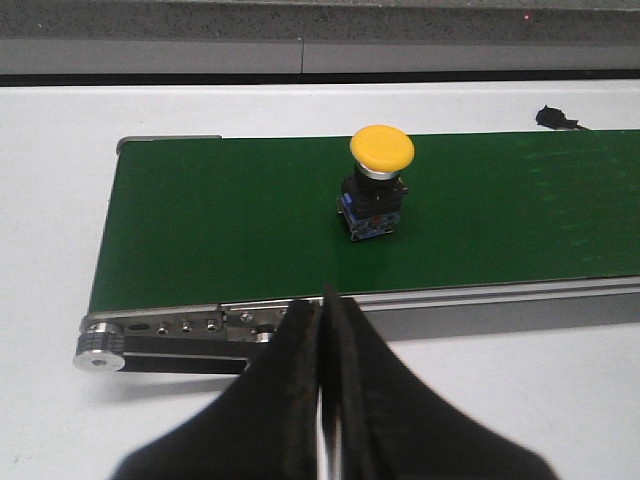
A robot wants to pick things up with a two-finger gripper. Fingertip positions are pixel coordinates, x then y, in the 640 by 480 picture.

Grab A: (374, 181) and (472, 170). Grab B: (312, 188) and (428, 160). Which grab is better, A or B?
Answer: B

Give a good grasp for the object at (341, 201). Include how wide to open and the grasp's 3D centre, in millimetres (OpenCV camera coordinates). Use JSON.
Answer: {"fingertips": [[332, 184], [417, 173]], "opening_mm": 57, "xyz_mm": [35, -25, 312]}

